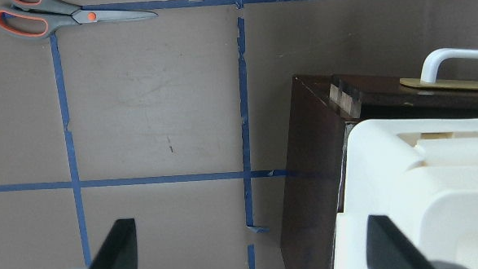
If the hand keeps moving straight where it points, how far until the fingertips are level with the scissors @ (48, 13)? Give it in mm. 328 millimeters
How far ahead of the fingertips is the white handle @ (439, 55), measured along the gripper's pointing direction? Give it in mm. 176 millimeters
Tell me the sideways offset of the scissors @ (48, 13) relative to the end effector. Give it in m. left: 0.228 meters
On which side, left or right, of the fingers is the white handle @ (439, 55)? right
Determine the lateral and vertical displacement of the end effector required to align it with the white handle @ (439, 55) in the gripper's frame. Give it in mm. right: 180 millimeters; up: 71 millimeters
